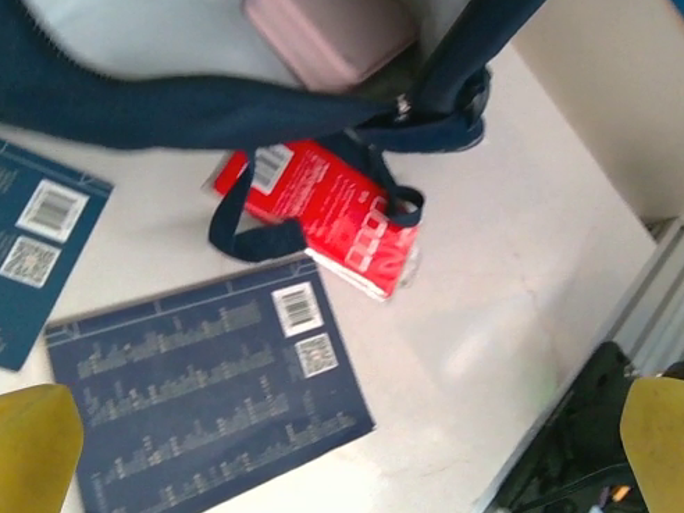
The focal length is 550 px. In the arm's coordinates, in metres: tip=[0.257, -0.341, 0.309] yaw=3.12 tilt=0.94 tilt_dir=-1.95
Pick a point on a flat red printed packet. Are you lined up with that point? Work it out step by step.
Flat red printed packet: at (327, 223)
Where the gripper would land if it went straight down: (150, 424)
Offset right in the image ~ 0.112 m
Offset up in the image ~ 0.144 m
Image right, in the arm's axes = (cos(yaw), sin(yaw)) = (cos(3.12), sin(3.12)) = (-1.000, 0.022)
Image up, in the arm's axes = (-sin(yaw), cos(yaw)) = (-0.022, -1.000)
Move = offset right * image right + offset up * image up = 0.112 * (-1.000, 0.022) + 0.144 * (-0.022, -1.000) = (-0.115, -0.142) m
Goal = tip + move = (0.257, -0.341) + (-0.115, -0.142) = (0.142, -0.483) m
Length of the move = sqrt((-0.115)**2 + (-0.142)**2) = 0.183 m
Lined up (within 0.02 m)? 0.183 >= 0.02, so no
